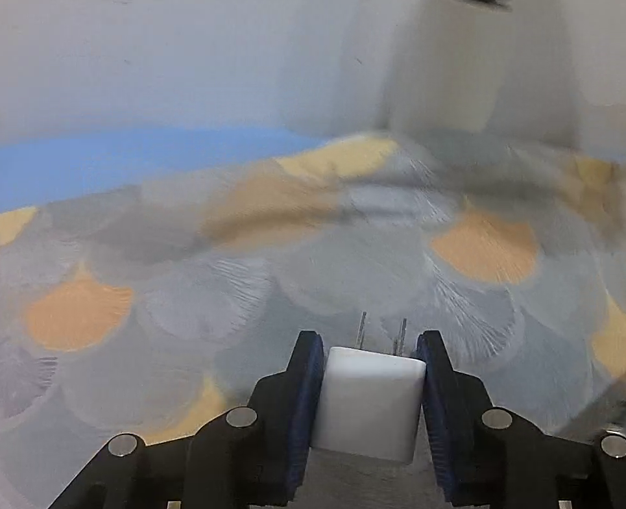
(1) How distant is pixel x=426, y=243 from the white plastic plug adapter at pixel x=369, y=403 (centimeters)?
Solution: 7.3 cm.
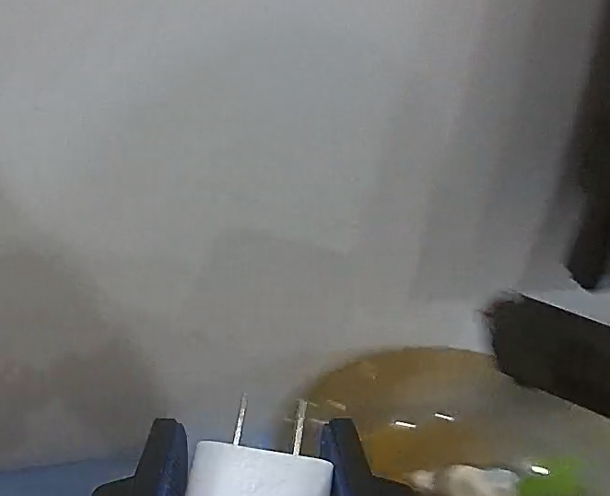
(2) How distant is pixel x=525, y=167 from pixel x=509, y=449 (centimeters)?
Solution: 16.7 cm.
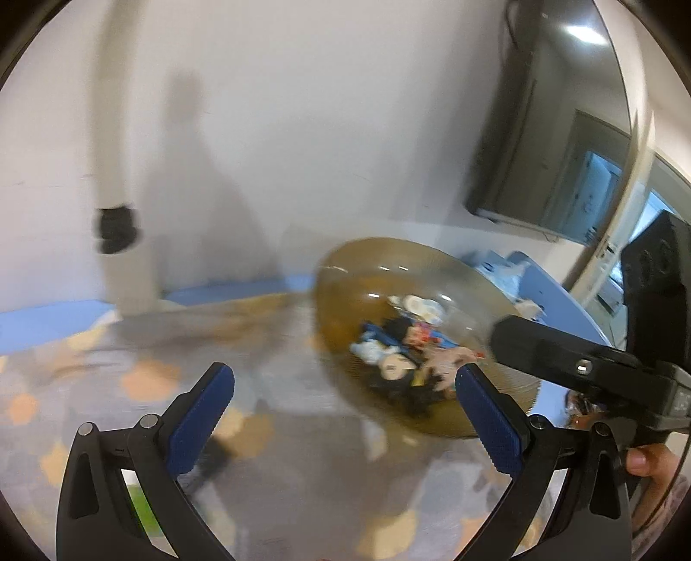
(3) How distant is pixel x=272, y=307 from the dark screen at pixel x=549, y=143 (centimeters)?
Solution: 39.4 cm.
